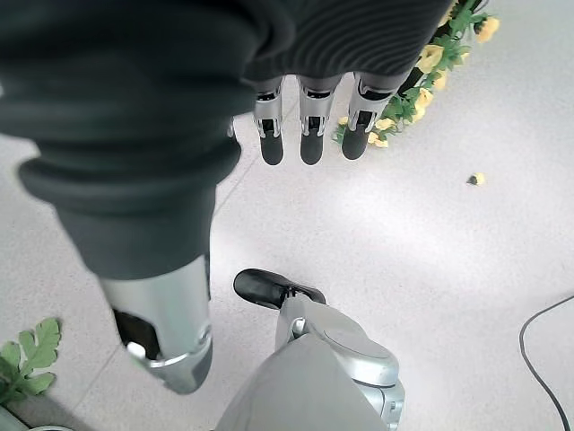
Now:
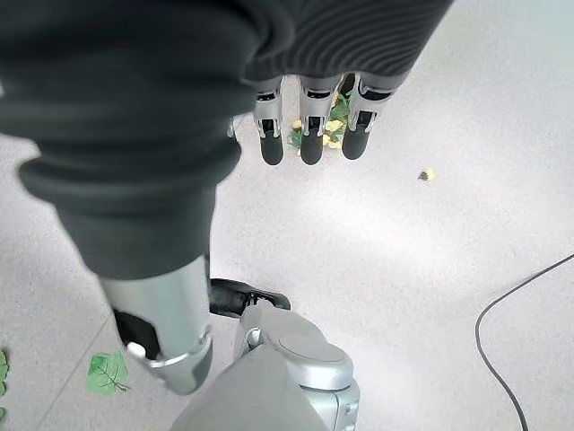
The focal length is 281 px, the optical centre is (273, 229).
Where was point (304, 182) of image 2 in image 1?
[346, 180]
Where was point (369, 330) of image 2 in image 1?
[404, 333]
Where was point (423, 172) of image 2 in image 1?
[473, 176]
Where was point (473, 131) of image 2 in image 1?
[530, 136]
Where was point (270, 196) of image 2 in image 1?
[311, 192]
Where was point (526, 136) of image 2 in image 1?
out of view
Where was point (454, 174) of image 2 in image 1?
[505, 180]
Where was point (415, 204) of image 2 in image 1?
[461, 208]
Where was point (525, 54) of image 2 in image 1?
out of view
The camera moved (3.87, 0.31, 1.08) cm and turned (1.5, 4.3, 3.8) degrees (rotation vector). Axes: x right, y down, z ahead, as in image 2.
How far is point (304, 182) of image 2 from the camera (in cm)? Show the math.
Same point in image 1: (346, 180)
Lens distortion: small
Corrected for the turn = (346, 180) rotated by (-1.5, -4.3, -3.8) degrees = (321, 184)
Shift in x = 321 - 304 = 17 px
Pixels from centre = 321 - 273 = 48 px
Depth = (focal length × move right - pixels from centre × move ahead) / shift = (281 × 3.87 - 48 × 1.08) / 17 = (1087.47 - 51.84) / 17 = 1035.63 / 17 = 60.9 cm
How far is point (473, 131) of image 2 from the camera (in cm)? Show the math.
Same point in image 1: (530, 136)
Lens distortion: small
Corrected for the turn = (530, 136) rotated by (-1.5, -4.3, -3.8) degrees = (486, 135)
Shift in x = 486 - 473 = 13 px
Pixels from centre = 486 - 273 = 213 px
Depth = (focal length × move right - pixels from centre × move ahead) / shift = (281 × 3.87 - 213 × 1.08) / 13 = (1087.47 - 230.04) / 13 = 857.43 / 13 = 66.0 cm
